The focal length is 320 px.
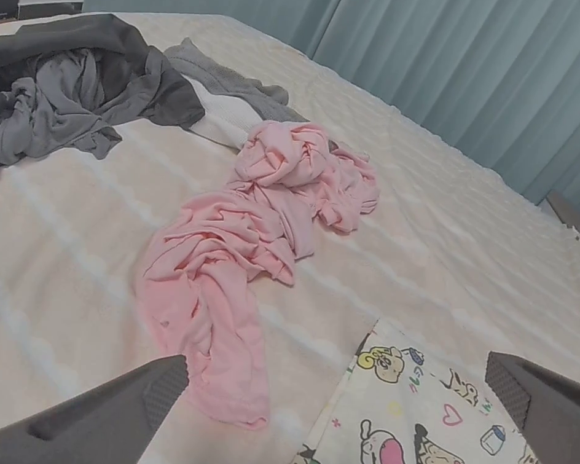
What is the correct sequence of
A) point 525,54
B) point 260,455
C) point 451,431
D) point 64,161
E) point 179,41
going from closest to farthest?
point 260,455 < point 451,431 < point 64,161 < point 179,41 < point 525,54

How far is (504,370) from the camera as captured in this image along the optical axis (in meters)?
0.07

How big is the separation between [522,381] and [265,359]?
0.21 metres

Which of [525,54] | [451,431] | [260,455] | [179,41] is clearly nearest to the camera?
[260,455]

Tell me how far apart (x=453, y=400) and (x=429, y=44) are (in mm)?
1292

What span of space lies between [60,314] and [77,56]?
0.29 meters

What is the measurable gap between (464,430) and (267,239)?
0.845ft

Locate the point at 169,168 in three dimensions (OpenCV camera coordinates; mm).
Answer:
(-145, -73, 367)

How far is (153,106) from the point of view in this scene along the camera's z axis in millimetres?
415

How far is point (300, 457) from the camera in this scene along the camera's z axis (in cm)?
20.0

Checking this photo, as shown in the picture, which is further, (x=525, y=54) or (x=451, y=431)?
(x=525, y=54)

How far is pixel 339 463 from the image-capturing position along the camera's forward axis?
7.89 inches

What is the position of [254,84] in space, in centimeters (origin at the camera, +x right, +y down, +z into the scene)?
(-6.6, -25.4, 52.1)

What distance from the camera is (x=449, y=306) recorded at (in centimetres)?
37.4

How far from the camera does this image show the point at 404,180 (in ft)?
1.93

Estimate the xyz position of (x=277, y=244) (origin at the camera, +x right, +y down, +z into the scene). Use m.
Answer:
(-0.012, 0.012, 0.300)

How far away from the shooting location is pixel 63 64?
0.29 meters

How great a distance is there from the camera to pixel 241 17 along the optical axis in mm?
1339

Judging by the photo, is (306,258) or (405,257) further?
(405,257)

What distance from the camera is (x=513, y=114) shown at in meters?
1.07

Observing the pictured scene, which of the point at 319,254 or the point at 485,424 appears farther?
the point at 319,254

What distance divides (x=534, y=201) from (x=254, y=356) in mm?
1617

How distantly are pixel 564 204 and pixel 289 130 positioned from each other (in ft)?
5.06
